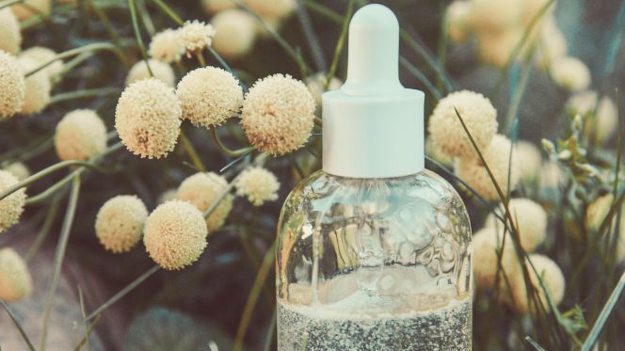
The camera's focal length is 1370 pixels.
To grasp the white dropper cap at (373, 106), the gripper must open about 2.0 cm.
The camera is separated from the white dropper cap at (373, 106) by 27.1 cm.
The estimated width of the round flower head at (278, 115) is 1.4 cm.
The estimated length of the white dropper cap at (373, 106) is 3.4 cm.
